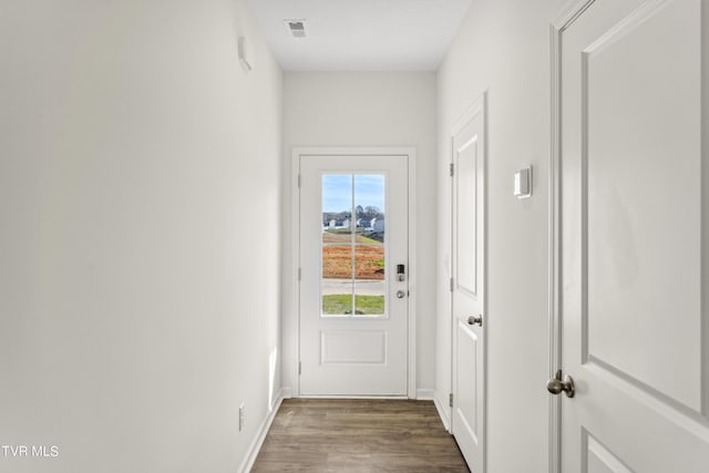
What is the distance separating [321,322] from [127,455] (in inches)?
95.6

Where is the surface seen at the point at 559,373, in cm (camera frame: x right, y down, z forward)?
(65, 43, 139)

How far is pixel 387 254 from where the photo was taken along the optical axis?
11.8 ft

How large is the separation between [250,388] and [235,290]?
2.33 ft

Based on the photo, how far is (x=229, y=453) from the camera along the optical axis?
7.14 ft

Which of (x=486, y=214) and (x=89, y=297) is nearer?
(x=89, y=297)

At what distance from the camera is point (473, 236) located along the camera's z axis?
2473 mm

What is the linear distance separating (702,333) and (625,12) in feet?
2.45

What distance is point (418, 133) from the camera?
3.60 meters

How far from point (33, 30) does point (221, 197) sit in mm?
1199

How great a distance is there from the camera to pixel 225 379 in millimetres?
2109

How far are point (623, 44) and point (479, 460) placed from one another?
205cm

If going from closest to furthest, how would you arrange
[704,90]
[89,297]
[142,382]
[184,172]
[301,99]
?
[704,90], [89,297], [142,382], [184,172], [301,99]

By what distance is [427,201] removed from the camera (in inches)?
141

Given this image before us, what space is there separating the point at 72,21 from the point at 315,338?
2960mm

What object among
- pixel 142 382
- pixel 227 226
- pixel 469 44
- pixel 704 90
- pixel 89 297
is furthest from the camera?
pixel 469 44

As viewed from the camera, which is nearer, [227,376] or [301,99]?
[227,376]

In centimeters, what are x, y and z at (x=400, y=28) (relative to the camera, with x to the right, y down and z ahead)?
(30, -134, 284)

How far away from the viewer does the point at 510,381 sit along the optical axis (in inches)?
73.8

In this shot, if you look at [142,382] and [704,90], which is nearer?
[704,90]

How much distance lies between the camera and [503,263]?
1953 mm

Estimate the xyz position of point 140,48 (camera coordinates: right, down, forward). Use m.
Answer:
(-0.62, -0.54, 1.27)

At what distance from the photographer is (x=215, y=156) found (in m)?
1.96
